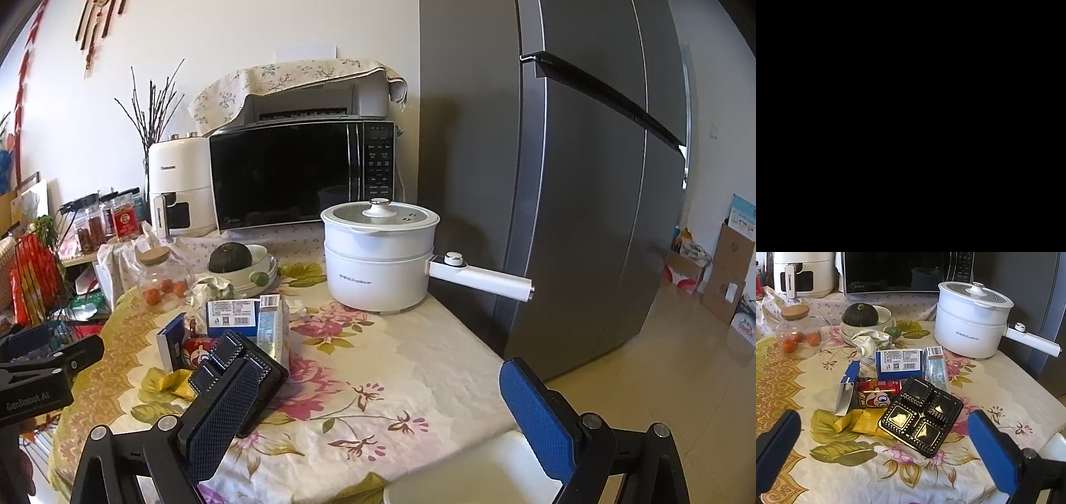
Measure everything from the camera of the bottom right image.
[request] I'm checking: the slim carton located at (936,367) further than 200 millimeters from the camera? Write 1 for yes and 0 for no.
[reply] 1
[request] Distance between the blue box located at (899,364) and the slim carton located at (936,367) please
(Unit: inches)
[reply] 3 inches.
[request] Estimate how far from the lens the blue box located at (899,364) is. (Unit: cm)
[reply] 38 centimeters.
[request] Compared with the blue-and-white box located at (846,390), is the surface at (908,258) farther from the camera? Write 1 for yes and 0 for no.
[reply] 1
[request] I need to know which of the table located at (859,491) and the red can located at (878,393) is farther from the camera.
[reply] The red can.
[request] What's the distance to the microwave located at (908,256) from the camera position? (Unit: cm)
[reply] 53 centimeters.
